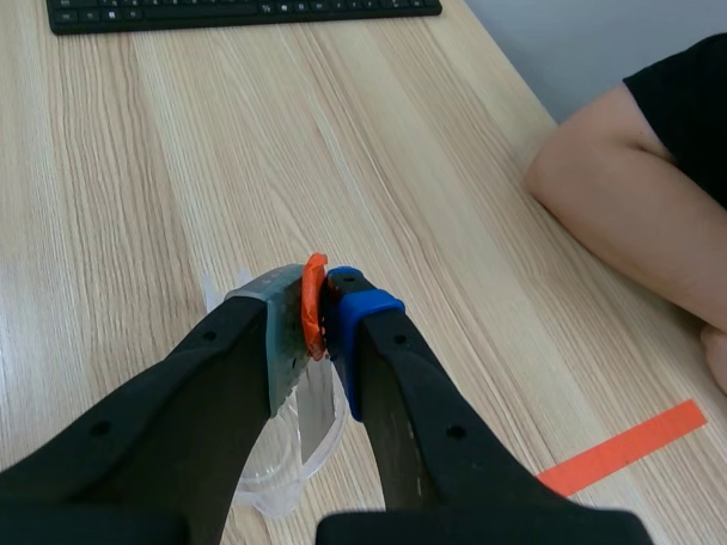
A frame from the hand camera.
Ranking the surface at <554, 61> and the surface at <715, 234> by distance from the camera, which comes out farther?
the surface at <554, 61>
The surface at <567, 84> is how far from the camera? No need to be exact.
68 cm
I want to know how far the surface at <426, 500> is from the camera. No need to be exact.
6 cm
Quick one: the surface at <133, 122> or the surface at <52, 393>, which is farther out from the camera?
the surface at <133, 122>
